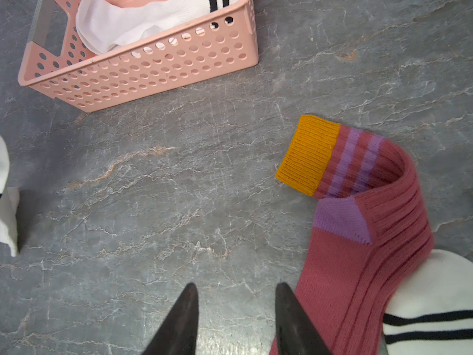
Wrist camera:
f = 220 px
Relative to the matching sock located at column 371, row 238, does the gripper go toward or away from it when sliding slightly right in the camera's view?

toward

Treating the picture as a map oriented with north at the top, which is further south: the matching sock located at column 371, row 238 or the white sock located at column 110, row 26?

the matching sock

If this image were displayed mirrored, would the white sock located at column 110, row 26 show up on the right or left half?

right

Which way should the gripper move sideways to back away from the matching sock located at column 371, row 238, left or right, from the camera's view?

left

